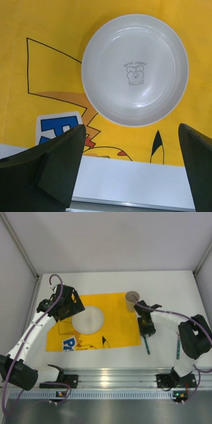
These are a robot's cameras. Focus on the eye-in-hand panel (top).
[request] 0.1 m of clearance, enough for the plate at 134,68? Return a boolean.
[reply] False
